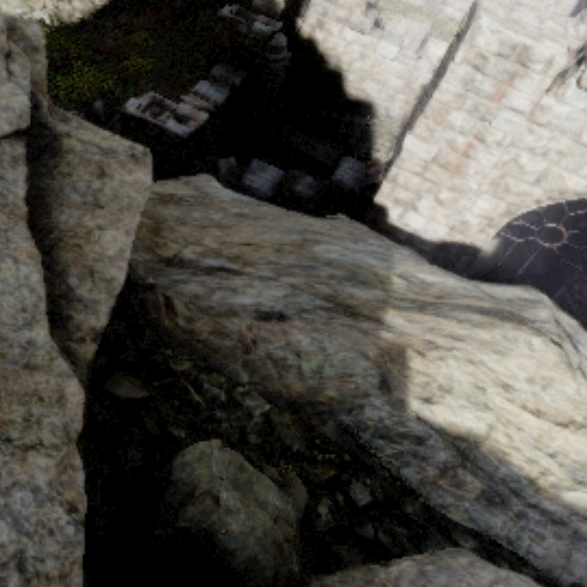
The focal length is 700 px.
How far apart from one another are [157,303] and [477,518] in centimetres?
270

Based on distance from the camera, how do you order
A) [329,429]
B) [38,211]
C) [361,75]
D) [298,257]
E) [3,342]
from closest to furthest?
1. [3,342]
2. [38,211]
3. [329,429]
4. [298,257]
5. [361,75]

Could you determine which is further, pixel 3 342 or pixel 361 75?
pixel 361 75

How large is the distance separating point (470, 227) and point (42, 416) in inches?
404

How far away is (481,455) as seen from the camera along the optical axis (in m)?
5.77

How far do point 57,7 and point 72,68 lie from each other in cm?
352

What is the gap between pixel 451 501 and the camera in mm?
5449

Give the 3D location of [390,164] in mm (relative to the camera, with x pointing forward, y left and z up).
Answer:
(11942, -1550, 2237)

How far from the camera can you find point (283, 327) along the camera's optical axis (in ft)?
19.3

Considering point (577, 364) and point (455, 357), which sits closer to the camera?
point (455, 357)

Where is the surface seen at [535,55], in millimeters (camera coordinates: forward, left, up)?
(9739, -3213, 3285)

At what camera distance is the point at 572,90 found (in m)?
10.3

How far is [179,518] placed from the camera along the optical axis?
3.57m

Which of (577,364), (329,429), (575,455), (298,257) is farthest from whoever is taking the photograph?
(298,257)

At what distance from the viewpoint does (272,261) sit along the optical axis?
708 cm

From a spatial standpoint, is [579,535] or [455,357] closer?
[579,535]

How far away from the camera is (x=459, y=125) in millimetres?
10725

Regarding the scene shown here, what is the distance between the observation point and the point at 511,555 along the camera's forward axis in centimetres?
540

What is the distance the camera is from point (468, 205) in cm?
1206

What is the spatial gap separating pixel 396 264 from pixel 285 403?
2733mm

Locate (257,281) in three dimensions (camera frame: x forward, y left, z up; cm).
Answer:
(655, 37, 15)

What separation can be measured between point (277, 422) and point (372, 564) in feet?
3.80

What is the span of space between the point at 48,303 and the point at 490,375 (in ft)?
12.6
